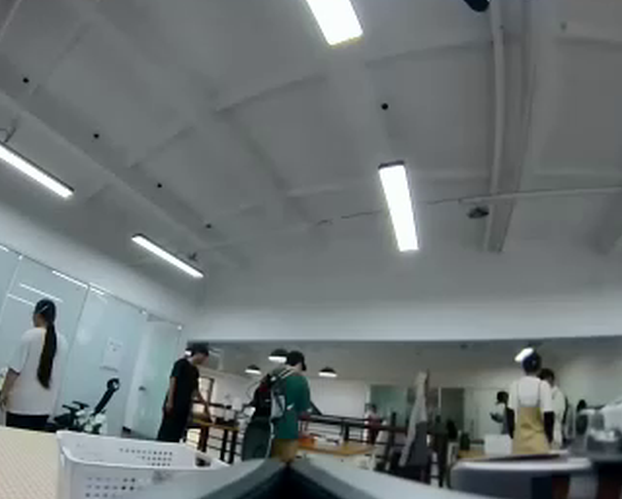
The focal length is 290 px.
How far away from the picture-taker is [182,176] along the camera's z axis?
3641 millimetres

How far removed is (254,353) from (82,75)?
5.327m

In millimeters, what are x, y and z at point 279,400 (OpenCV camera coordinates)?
(-241, 1234, 2182)

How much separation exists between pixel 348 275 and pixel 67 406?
4353 mm

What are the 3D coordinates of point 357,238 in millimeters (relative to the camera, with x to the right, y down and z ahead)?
(725, -173, 4624)

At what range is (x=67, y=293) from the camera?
3189 mm

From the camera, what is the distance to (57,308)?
3011 mm

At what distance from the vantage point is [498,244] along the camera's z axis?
3709 mm

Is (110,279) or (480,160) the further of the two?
(110,279)

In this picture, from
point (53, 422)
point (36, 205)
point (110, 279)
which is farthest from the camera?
point (110, 279)

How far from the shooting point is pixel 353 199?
12.725ft

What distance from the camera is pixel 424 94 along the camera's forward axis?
8.141 feet

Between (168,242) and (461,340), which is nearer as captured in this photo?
(461,340)

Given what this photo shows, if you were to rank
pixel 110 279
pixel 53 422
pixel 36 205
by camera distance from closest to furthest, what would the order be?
pixel 53 422, pixel 36 205, pixel 110 279

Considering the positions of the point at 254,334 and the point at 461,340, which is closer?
the point at 461,340

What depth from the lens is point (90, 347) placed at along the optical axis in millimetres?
3284

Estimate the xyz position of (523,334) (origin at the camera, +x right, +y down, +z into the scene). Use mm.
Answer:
(2747, 961, 3284)

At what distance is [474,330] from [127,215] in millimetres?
5298

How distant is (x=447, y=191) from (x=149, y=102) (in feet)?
11.095

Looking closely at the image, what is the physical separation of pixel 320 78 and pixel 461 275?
3.029 m

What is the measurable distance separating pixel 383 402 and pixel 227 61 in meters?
5.632

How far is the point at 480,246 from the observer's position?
13.153ft

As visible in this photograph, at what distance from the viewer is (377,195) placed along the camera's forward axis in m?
3.735
